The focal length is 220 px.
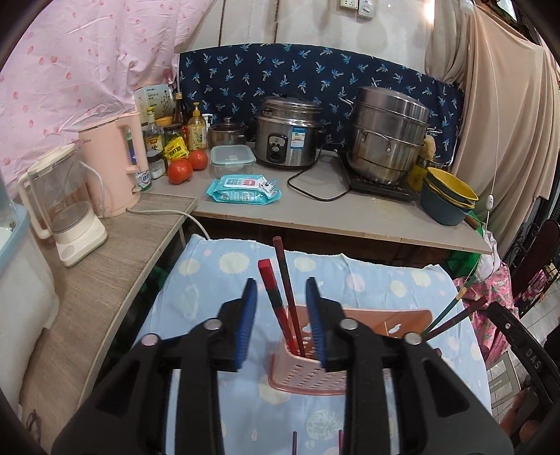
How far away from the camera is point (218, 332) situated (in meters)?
0.073

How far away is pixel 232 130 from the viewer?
85.2 cm

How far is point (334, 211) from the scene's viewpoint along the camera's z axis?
0.593m

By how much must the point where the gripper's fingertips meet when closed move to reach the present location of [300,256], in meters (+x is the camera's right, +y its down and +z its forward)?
(0.043, 0.030, 0.337)

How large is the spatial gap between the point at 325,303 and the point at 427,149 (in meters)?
0.892

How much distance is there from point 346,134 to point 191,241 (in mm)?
884

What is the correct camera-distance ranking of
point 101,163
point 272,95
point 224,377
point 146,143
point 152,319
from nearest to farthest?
point 224,377 → point 152,319 → point 101,163 → point 146,143 → point 272,95

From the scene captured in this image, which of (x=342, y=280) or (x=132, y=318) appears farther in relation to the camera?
(x=342, y=280)

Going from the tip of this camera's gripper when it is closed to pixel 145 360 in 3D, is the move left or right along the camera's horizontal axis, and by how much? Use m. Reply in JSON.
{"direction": "left", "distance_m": 0.047}

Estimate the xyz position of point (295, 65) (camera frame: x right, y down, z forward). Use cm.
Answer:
(6.5, -71.4, 75.4)

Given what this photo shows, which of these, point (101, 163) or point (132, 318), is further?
point (101, 163)

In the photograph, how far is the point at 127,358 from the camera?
5.3cm

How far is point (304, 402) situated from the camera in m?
0.228

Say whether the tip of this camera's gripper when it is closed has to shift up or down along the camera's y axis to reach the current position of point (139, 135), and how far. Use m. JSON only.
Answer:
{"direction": "up", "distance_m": 0.248}

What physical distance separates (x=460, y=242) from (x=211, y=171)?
3.038ft

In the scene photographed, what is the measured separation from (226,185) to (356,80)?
0.757 m

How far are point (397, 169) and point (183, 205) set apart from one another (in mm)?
673

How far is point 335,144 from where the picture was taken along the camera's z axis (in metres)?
1.014

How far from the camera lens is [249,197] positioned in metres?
0.571

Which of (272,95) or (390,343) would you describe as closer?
(390,343)

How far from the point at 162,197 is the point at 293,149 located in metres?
0.459

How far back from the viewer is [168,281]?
368 millimetres

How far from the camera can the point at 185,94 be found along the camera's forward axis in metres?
0.865

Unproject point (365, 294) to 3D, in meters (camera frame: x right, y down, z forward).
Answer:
(0.172, 0.137, 0.398)

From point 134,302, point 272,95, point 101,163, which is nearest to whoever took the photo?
point 134,302

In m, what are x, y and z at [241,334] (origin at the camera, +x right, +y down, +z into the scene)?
(-0.016, 0.043, 0.077)

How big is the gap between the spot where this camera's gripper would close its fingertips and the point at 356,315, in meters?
0.136
